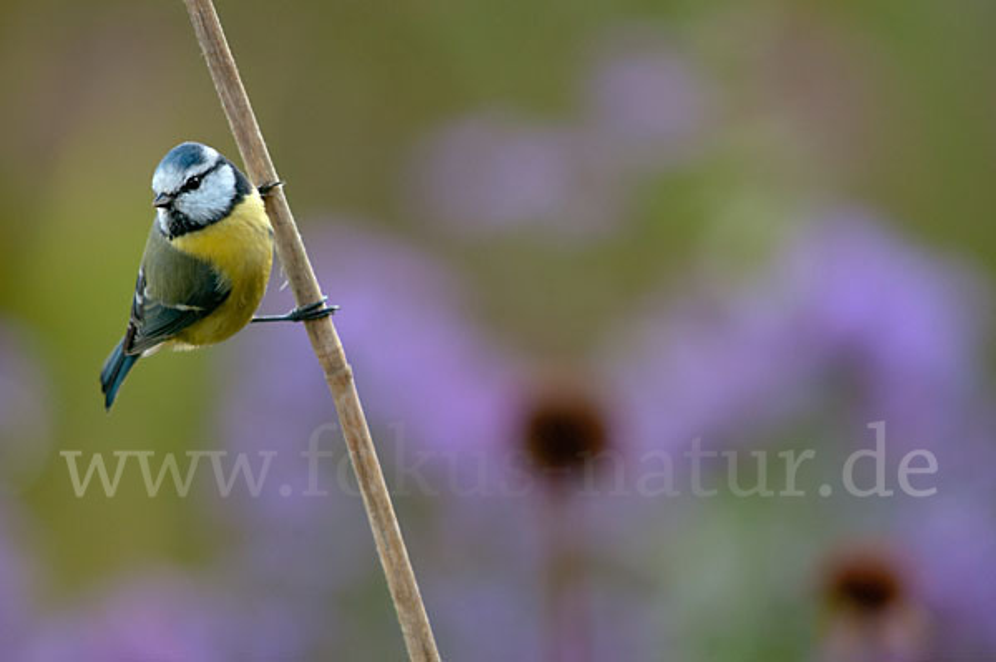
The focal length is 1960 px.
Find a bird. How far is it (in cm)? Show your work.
Position in the image: (200, 261)
Opposite edges: (110, 407), (233, 165)
Size in the image = sqrt((233 - 110)**2 + (407 - 165)**2) = 271 px
Physical size ~ 9.0 cm
Distance = focal length * physical size / size in the image = 1960 * 9.0 / 271 = 65.1 cm
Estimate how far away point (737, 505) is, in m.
0.974
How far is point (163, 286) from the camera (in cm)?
67.5
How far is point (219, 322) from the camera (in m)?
0.638
